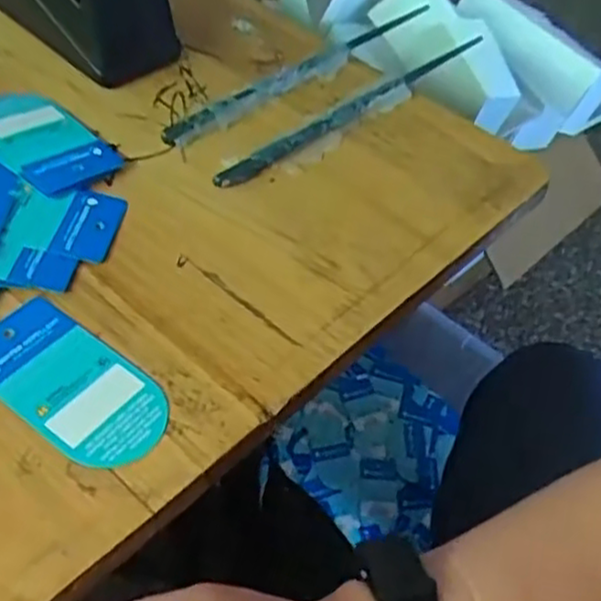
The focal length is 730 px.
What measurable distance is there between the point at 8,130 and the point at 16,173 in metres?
0.041

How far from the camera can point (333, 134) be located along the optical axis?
428mm

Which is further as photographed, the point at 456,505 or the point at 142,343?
the point at 456,505

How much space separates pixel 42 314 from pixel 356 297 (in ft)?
0.472

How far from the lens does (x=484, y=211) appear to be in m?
0.396

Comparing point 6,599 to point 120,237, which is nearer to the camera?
point 6,599

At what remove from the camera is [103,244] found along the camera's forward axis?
36.2cm

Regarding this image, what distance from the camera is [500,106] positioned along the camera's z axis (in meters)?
0.965

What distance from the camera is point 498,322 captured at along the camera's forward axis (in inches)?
51.89

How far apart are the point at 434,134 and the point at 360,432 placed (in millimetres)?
569

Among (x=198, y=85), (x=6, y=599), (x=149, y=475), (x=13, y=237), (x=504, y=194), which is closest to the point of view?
(x=6, y=599)

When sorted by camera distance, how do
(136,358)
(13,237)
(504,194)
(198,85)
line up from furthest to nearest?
(198,85) > (504,194) > (13,237) > (136,358)

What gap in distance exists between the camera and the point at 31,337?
1.057 ft

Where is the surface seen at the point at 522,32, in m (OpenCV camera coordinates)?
(0.326, -0.393, 1.093)

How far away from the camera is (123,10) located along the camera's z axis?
43.3 centimetres

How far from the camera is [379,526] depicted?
0.895m

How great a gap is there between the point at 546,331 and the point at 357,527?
622 mm

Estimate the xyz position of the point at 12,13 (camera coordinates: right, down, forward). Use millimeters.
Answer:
(-185, -184, 481)

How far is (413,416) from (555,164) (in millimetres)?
432

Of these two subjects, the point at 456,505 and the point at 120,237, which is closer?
the point at 120,237

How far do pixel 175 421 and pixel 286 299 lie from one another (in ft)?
0.270

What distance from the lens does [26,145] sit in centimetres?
40.0

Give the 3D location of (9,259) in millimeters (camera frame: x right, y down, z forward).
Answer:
(-136, -19, 345)
